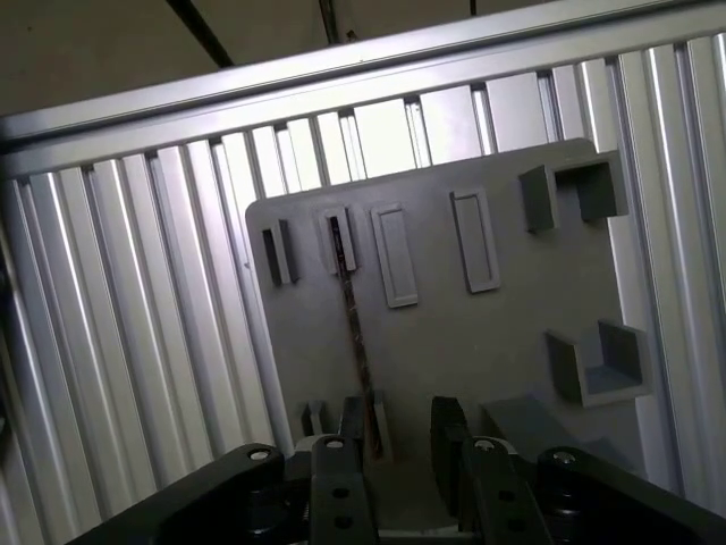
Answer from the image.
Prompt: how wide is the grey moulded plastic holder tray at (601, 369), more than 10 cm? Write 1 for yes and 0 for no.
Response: 0

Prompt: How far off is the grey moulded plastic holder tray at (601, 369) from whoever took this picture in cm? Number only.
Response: 25.9

